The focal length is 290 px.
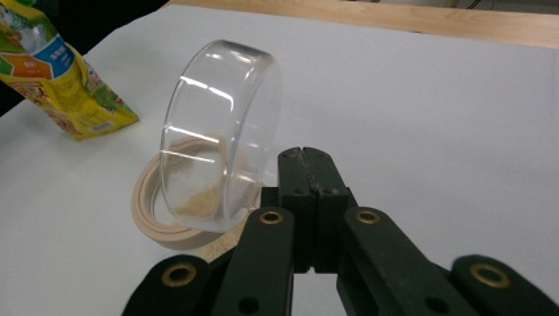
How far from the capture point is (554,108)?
0.245m

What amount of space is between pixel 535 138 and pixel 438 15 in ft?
0.780

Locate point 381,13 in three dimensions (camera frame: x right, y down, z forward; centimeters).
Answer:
(15.3, -21.5, 42.5)

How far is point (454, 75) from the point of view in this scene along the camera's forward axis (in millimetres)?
295

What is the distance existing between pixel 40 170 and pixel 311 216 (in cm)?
45.2

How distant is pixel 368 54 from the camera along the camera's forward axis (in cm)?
34.9

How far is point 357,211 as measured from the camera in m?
0.076

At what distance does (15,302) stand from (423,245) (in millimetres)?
379

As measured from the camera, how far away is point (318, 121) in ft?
1.011

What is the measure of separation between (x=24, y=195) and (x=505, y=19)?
0.646m

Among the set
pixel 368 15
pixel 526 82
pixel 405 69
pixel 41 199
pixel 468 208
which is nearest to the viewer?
pixel 468 208

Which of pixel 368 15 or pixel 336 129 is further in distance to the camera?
pixel 368 15

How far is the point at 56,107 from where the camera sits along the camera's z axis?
0.342 meters

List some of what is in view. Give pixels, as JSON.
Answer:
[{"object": "jar", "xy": [194, 123]}, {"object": "lid", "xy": [218, 132]}]

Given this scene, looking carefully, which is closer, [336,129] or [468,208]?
[468,208]

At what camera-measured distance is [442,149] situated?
0.825 ft

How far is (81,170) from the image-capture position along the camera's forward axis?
36.5 centimetres

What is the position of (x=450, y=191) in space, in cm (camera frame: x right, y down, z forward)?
(13.7, 2.7, 22.8)
